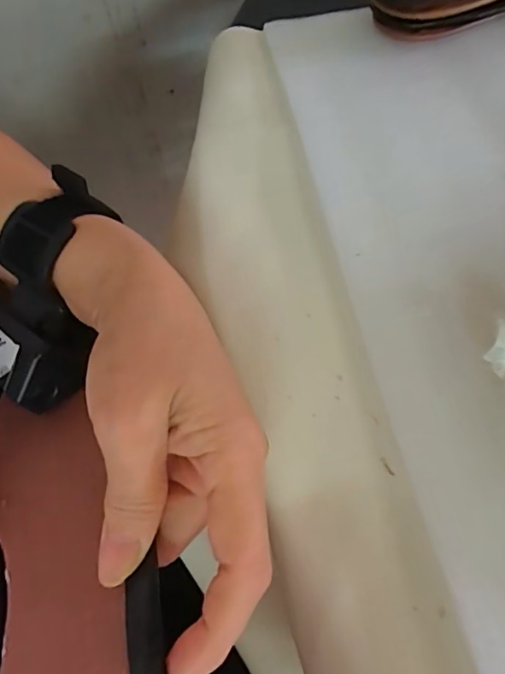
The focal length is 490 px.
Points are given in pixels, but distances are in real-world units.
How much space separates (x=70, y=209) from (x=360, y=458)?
0.166 meters

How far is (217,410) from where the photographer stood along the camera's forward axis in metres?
0.167

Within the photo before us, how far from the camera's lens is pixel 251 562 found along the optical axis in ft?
0.502

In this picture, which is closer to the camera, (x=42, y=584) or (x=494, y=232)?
(x=42, y=584)

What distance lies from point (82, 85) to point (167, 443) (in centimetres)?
55.5

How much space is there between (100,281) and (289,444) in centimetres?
10.3

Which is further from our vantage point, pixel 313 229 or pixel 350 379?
pixel 313 229

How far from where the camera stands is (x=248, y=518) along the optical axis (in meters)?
0.157

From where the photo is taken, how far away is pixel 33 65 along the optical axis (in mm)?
548

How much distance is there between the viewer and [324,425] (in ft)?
0.699

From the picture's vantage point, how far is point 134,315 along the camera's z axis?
0.596ft

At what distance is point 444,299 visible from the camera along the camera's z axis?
0.733ft

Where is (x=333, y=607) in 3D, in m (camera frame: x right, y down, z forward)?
(0.030, 0.097, 0.187)

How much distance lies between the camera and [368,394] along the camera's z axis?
0.709ft

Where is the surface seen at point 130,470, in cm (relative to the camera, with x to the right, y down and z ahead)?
(-4.0, 4.3, 16.8)

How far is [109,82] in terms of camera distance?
0.577m

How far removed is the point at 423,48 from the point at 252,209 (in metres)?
0.153

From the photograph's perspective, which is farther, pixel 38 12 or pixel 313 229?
pixel 38 12

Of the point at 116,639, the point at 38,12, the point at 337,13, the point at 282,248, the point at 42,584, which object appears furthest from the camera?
the point at 38,12

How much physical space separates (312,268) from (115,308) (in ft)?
0.330

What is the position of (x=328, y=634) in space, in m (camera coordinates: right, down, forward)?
(0.028, 0.106, 0.186)

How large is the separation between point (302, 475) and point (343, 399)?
0.037 meters

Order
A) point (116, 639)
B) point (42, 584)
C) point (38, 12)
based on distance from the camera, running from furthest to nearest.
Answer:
point (38, 12) → point (42, 584) → point (116, 639)
